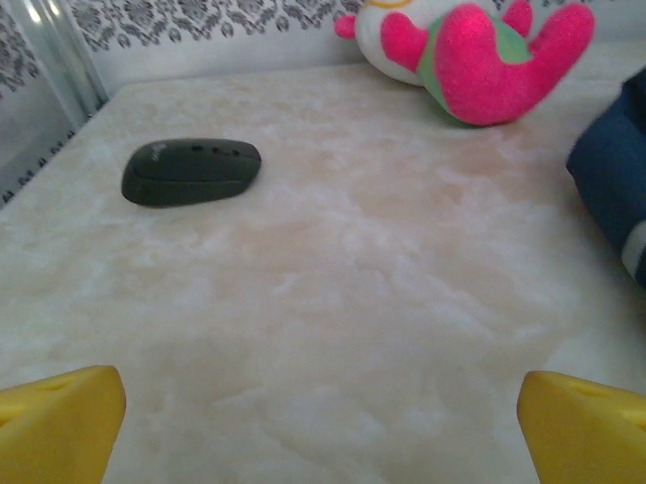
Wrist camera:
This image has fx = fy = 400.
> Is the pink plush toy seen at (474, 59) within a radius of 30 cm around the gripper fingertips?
Yes
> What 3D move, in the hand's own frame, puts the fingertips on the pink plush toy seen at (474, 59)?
9.9 cm to the right, then 6.8 cm up, then 20.9 cm forward
